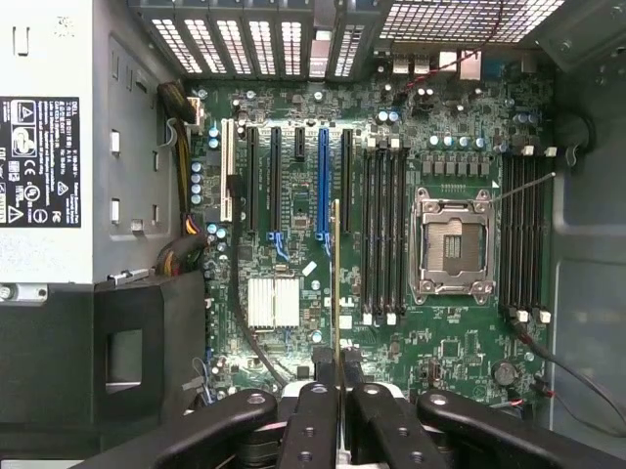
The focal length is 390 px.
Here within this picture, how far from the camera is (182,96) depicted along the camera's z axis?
267 millimetres

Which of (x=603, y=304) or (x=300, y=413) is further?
(x=603, y=304)

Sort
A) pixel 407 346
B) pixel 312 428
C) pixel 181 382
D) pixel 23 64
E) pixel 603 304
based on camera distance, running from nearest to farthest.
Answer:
1. pixel 312 428
2. pixel 23 64
3. pixel 181 382
4. pixel 603 304
5. pixel 407 346

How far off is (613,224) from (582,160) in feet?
0.206

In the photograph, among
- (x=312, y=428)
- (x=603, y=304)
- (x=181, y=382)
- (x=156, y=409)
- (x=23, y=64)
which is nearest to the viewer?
(x=312, y=428)

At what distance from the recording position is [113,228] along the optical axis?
8.43 inches

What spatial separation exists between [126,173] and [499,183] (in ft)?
0.984

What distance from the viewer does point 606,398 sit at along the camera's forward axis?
260 millimetres

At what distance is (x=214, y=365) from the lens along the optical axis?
1.109ft

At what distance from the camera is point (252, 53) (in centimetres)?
28.3

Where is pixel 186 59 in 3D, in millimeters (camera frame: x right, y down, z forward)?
(-96, -138, 293)

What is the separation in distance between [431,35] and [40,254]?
297 millimetres

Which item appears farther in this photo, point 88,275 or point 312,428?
point 88,275

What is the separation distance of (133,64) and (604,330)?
37.6cm

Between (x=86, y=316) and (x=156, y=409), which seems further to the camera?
(x=156, y=409)

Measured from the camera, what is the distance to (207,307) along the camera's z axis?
33.4 cm

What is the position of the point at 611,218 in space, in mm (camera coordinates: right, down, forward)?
(222, -16, 281)

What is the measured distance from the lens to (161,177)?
0.289 meters

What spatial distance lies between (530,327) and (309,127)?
26.7 cm

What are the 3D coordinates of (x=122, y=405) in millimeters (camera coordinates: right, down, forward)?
(-100, 88, 202)

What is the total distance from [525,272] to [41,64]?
1.227 ft

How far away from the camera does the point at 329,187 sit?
336 millimetres

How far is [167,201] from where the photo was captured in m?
0.302
